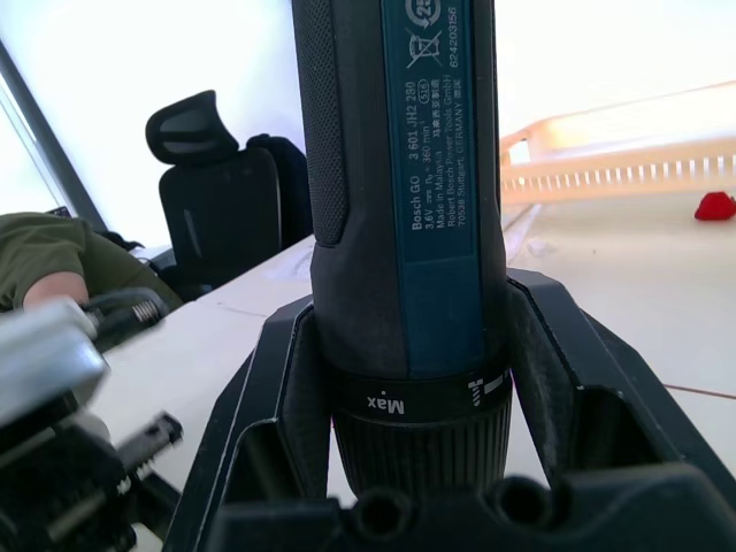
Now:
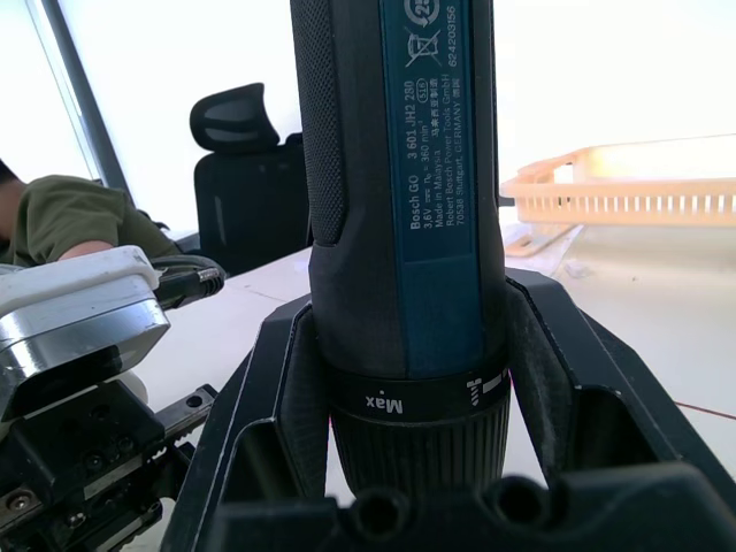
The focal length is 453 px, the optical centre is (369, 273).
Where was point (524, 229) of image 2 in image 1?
hidden
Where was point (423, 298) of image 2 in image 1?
moved
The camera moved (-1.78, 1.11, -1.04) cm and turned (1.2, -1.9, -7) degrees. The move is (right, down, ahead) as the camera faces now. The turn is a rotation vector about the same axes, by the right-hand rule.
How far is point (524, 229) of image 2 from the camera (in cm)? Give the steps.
Match in image 1: hidden, so can't triangulate
Depth ≈ 50.1 cm
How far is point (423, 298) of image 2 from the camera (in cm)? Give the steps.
Match in image 1: it moved, so can't triangulate
Depth ≈ 7.3 cm
